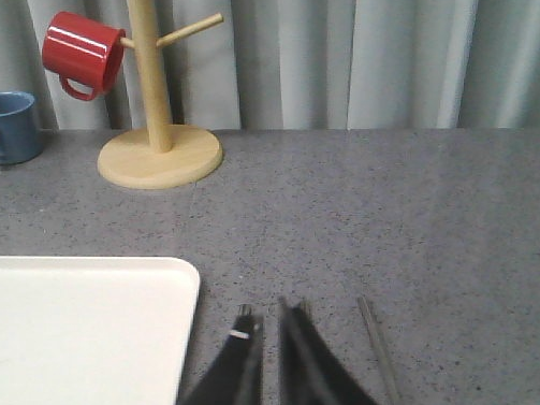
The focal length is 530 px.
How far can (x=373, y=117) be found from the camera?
27.54 inches

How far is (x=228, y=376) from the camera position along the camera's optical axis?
8.5 cm

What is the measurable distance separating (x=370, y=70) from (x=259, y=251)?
304 mm

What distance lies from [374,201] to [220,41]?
0.276m

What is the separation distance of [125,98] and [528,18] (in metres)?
0.516

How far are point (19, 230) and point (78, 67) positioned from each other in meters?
0.177

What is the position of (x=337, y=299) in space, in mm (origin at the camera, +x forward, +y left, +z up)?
(437, -56, -80)

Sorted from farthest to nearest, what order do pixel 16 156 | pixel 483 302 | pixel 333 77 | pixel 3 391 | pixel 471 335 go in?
pixel 333 77 → pixel 16 156 → pixel 483 302 → pixel 471 335 → pixel 3 391

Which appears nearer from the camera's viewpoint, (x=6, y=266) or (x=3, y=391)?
(x=3, y=391)

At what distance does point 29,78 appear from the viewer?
0.703 metres

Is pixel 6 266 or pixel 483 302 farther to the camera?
pixel 6 266

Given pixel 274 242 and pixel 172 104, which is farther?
pixel 172 104

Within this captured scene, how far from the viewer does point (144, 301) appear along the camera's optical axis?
1.422 feet

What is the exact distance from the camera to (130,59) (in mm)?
664

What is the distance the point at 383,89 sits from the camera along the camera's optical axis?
67.9cm

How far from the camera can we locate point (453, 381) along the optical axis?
36.8 cm

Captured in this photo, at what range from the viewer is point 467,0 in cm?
61.5

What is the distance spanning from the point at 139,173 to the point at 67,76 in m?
0.126

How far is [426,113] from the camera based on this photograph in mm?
708

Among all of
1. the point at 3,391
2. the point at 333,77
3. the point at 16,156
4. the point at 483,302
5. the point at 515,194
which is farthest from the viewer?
the point at 333,77

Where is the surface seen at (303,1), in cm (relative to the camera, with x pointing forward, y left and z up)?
(62.4, -3.9, 23.5)

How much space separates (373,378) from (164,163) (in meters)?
0.350

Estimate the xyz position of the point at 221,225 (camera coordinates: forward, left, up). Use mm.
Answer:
(526, 48, -23)
